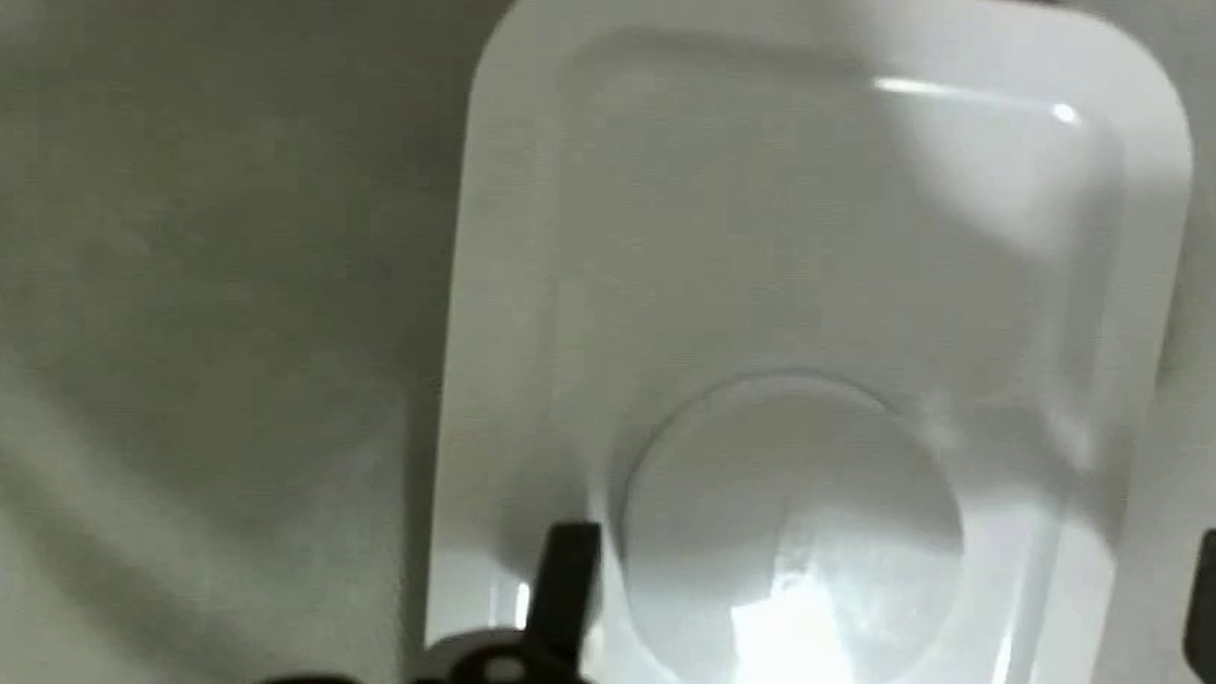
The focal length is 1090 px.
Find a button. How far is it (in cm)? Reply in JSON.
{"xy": [792, 539], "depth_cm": 18.7}
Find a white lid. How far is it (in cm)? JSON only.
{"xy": [778, 230], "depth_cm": 18.3}
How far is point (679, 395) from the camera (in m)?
0.186
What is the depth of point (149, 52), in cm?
17.8
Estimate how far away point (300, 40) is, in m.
0.179
